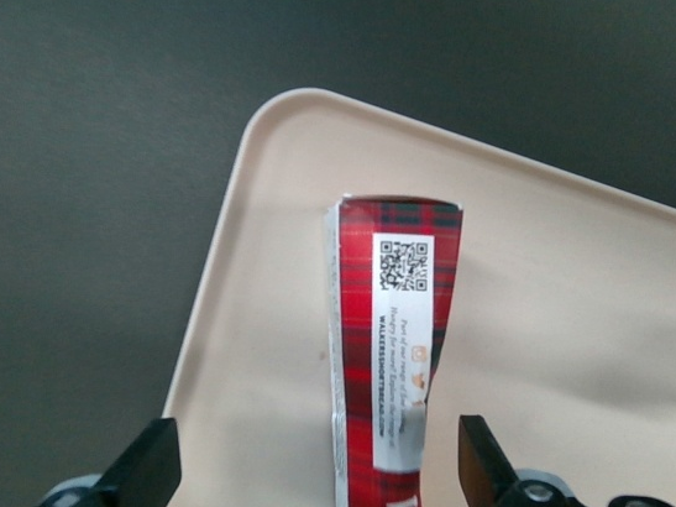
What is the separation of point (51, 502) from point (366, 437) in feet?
0.270

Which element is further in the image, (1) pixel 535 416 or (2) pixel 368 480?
(1) pixel 535 416

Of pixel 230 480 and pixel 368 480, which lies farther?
pixel 230 480

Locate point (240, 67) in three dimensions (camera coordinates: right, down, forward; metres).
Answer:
(-0.050, -0.095, 0.248)

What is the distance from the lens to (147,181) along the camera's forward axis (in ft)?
0.811

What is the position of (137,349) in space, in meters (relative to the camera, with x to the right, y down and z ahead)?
(-0.104, 0.050, 0.250)

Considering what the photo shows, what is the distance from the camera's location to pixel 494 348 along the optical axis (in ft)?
0.850

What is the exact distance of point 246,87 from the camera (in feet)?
0.815

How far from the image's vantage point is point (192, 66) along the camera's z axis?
24.6cm

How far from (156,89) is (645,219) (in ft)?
0.892

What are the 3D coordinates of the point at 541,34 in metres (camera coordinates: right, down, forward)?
(0.110, -0.118, 0.257)

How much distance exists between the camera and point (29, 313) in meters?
0.246

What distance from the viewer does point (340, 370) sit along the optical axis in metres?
0.151

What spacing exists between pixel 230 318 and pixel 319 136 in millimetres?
105

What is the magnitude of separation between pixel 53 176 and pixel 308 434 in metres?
0.186

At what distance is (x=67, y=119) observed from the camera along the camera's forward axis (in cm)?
24.3

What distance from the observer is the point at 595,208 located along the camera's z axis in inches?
10.25

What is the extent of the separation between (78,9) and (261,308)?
0.174 meters

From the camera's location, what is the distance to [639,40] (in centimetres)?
26.0

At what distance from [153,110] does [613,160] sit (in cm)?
24.7

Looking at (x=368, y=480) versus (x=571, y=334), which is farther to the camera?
(x=571, y=334)
